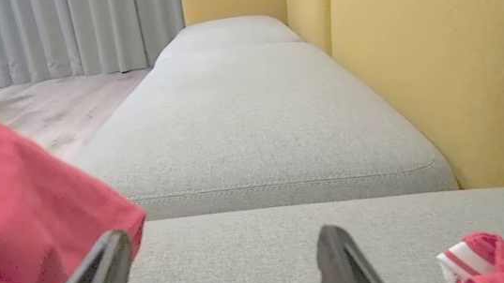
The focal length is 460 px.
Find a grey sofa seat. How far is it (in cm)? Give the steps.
Location: (248, 129)
Edge pixels: (89, 143), (397, 112)
Size in the image = sqrt((397 - 89)^2 + (143 - 112)^2) = 310 px
Real size ≈ 49.1 cm
Distance from the camera = focal length * real size / size in the image = 460 * 49.1 / 310 = 72.9 cm
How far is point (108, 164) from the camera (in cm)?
64.5
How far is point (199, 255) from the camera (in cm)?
35.0
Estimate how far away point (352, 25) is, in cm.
118.8
